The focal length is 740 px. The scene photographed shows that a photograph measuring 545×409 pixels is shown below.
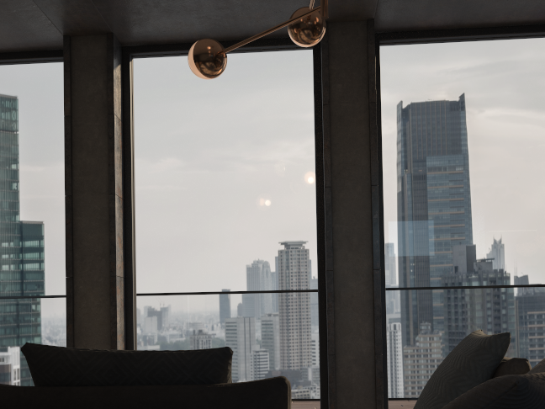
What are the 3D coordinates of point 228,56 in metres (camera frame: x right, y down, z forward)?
(-0.34, -1.12, 5.91)

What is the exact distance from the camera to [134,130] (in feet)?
19.2

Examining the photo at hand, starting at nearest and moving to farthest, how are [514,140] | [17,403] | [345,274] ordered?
1. [17,403]
2. [345,274]
3. [514,140]

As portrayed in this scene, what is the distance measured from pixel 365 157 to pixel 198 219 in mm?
1335

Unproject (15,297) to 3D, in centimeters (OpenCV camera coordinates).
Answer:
(-201, 72, 571)

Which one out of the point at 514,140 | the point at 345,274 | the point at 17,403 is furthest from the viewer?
the point at 514,140

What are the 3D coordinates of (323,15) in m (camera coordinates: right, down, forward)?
(0.20, -0.75, 3.13)

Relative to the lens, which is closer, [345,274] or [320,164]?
[345,274]

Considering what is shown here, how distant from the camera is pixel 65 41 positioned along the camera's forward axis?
224 inches

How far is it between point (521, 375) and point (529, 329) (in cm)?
409

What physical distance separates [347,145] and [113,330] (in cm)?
217

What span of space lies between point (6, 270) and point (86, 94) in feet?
4.91

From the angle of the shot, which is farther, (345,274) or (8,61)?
(8,61)

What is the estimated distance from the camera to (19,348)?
5.64m

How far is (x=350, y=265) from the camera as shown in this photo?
17.5 feet

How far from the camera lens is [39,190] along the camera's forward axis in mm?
5832

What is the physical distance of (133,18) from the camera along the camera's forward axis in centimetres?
544

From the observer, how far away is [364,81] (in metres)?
5.54

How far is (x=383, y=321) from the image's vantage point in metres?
5.48

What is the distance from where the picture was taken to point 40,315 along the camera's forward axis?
5.67m

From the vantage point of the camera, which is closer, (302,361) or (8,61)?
(302,361)

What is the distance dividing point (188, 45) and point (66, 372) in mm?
4445

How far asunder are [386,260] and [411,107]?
1.17 metres
